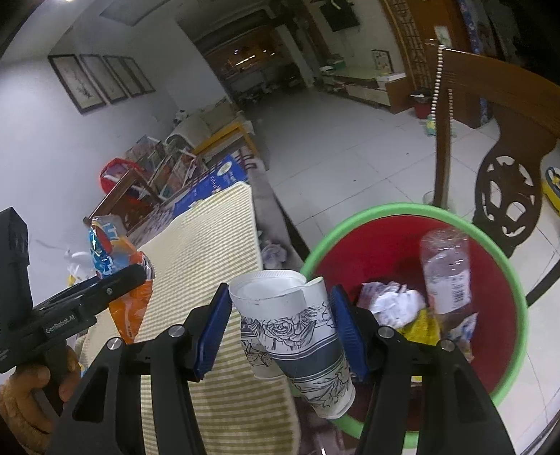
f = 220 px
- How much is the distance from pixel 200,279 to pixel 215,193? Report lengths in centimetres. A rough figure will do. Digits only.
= 27
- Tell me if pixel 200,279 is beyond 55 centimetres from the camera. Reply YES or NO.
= NO
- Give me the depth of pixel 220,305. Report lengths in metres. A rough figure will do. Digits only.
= 0.10
